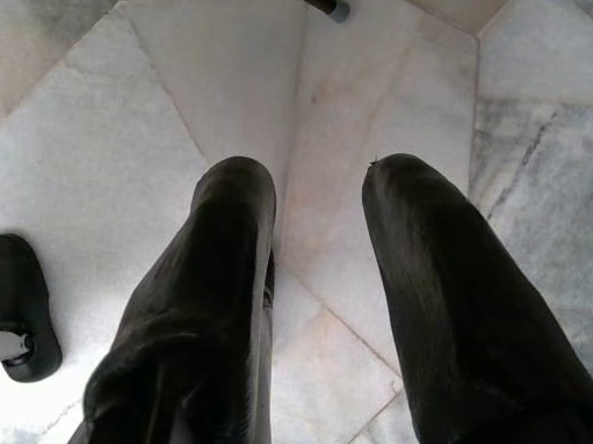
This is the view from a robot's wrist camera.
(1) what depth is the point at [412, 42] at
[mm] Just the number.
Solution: 627
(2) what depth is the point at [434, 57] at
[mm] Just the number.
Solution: 631
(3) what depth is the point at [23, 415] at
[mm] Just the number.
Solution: 637
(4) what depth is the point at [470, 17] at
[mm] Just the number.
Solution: 631
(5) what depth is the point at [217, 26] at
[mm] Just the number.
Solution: 610
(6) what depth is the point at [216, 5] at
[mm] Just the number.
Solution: 608
